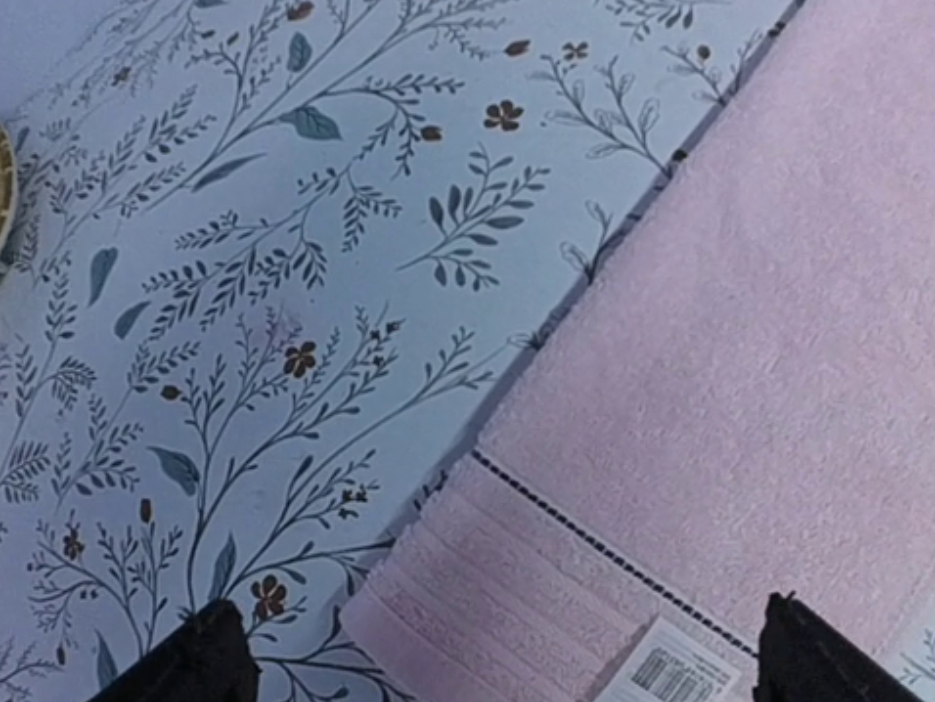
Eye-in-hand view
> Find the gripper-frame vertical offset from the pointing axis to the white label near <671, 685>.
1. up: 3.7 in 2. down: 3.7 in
2
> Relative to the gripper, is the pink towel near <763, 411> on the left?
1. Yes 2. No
2
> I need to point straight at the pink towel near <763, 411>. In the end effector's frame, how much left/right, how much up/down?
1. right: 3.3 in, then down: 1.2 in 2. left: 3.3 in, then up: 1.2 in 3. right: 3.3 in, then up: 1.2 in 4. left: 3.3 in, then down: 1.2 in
1
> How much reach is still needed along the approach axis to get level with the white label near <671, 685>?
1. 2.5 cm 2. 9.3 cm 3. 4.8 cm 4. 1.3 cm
3
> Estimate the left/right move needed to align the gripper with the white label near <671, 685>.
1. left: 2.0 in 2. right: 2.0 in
2
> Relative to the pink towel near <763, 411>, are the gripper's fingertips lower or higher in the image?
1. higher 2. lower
2
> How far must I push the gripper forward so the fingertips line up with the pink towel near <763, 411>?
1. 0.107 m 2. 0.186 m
1
